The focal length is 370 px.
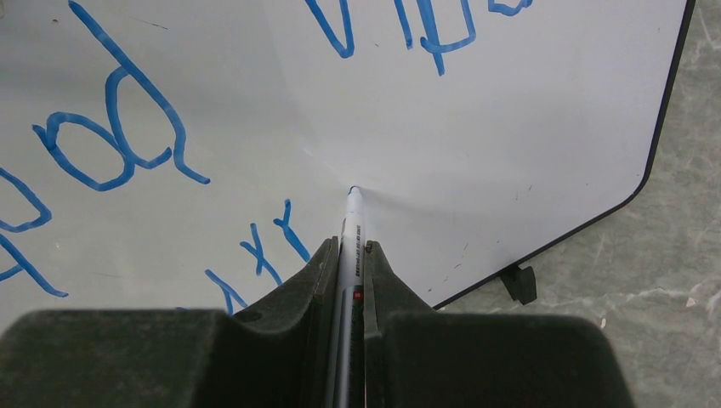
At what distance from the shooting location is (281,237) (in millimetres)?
192

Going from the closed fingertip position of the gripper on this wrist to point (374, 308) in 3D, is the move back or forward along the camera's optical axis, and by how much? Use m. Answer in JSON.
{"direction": "back", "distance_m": 0.068}

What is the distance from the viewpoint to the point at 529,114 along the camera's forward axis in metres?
0.212

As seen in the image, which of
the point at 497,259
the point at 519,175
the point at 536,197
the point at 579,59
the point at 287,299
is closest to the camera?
the point at 287,299

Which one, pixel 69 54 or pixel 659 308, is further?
pixel 659 308

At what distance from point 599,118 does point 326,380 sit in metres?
0.240

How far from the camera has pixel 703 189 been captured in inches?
12.47

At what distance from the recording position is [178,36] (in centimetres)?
12.6

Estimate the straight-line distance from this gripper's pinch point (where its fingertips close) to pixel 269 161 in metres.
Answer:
0.056

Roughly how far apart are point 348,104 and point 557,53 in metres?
0.119

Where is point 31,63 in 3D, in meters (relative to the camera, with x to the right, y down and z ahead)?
(-0.107, -0.044, 0.116)

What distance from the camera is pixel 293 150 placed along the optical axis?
0.168 metres

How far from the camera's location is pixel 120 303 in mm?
177

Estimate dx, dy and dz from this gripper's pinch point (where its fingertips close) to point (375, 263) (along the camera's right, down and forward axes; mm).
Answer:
(8, 0, -36)

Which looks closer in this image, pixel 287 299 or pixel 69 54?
pixel 287 299

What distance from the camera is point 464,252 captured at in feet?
0.852

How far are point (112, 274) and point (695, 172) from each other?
0.437 metres

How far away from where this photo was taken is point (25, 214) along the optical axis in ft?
0.462

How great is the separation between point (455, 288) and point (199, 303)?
0.586 feet

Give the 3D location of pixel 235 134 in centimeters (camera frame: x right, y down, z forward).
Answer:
(-5.5, -2.8, 15.3)

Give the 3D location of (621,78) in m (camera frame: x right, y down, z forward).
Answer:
(0.156, -0.076, 0.224)

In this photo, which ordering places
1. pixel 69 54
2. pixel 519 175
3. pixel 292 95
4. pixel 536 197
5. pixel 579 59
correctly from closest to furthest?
pixel 69 54
pixel 292 95
pixel 579 59
pixel 519 175
pixel 536 197

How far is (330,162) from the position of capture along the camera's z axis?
0.179 meters

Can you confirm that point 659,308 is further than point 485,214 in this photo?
Yes

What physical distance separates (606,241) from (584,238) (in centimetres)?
1.8

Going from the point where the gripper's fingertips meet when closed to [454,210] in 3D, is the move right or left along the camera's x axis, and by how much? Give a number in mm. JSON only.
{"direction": "right", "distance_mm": 60}

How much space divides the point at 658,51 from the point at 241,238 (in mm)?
267
